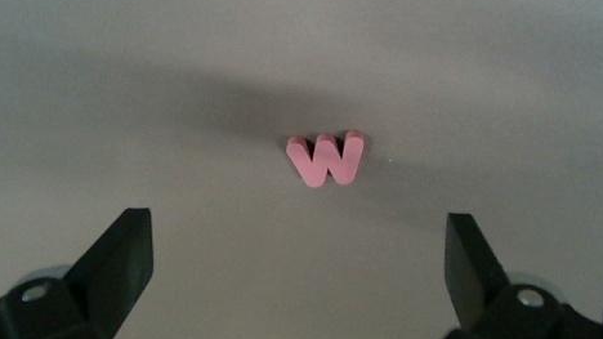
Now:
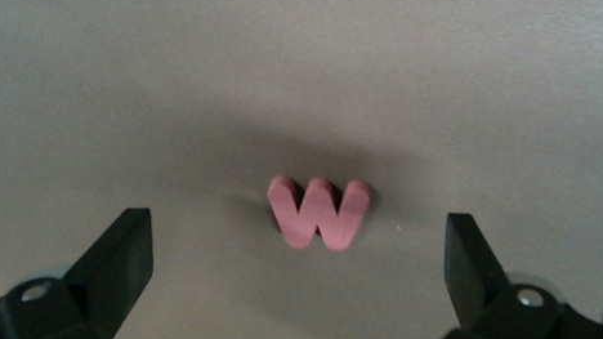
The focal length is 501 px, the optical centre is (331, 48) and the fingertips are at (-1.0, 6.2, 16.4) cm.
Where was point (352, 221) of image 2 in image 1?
[355, 161]
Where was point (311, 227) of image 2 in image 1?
[323, 170]
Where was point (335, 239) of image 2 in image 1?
[344, 176]
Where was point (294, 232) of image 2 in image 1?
[310, 175]
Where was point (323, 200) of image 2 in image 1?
[330, 151]
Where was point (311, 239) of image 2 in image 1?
[324, 179]
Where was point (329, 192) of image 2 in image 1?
[333, 144]
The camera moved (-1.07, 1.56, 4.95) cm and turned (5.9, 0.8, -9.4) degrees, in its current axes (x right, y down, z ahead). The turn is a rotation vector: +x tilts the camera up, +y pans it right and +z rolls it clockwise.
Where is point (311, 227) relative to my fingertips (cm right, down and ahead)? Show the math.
Match in image 1: (323, 170)
Lens distortion: small
With the camera's turn undone = (323, 170) rotated by (-5.9, -0.8, 9.4) degrees = (291, 222)
Parallax in x = 291 − 311 = -20 px
Pixels from centre = 291 − 331 = -40 px
Depth = (focal length × move right − pixels from centre × move ahead) / parallax = (501 × (-1.07) − (-40) × 4.95) / (-20) = (-536.07 − (-198)) / (-20) = -338.07 / (-20) = 16.9 cm
Right of the camera = (x − centre x) × depth / focal length = (311 − 331) × 16.9 / 501 = -0.7 cm
Down from the camera = (y − centre y) × depth / focal length = (227 − 48) × 16.9 / 501 = 6.0 cm
Offset = (right, down, depth) − fingertips = (-0.7, 6.0, 16.9) − (-1.0, 6.2, 16.4) = (0.3, -0.2, 0.5) cm
Between the fingers? yes
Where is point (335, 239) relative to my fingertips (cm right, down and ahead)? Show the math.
Match in image 1: (344, 176)
Lens distortion: small
With the camera's turn undone = (344, 176) rotated by (-5.9, -0.8, 9.4) degrees = (311, 232)
Parallax in x = 311 − 335 = -24 px
Pixels from centre = 311 − 331 = -20 px
Depth = (focal length × move right − pixels from centre × move ahead) / parallax = (501 × (-1.07) − (-20) × 4.95) / (-24) = (-536.07 − (-99)) / (-24) = -437.07 / (-24) = 18.2 cm
Right of the camera = (x − centre x) × depth / focal length = (335 − 331) × 18.2 / 501 = 0.1 cm
Down from the camera = (y − centre y) × depth / focal length = (239 − 48) × 18.2 / 501 = 6.9 cm
Offset = (right, down, depth) − fingertips = (0.1, 6.9, 18.2) − (-1.0, 6.2, 16.4) = (1.1, 0.7, 1.8) cm
Between the fingers? no
